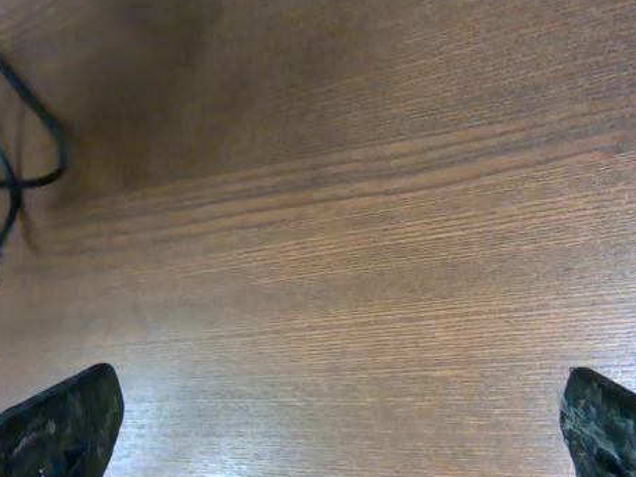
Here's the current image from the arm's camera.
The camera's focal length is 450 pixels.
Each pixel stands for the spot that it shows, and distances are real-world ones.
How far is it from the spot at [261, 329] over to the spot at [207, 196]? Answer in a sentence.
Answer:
Going straight from the spot at [261, 329] to the spot at [207, 196] covers 9.3 cm.
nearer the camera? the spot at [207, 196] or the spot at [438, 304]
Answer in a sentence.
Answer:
For the spot at [207, 196] versus the spot at [438, 304], closer to the camera is the spot at [438, 304].
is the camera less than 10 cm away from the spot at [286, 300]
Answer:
No
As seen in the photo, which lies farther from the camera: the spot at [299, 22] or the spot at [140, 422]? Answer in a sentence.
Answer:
Measured from the camera, the farther of the spot at [299, 22] and the spot at [140, 422] is the spot at [140, 422].
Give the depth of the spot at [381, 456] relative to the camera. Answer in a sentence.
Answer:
The camera is separated from the spot at [381, 456] by 26.7 cm.
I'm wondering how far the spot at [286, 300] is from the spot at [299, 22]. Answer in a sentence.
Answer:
In the real scene, the spot at [299, 22] and the spot at [286, 300] are separated by 16.6 cm, point to point.
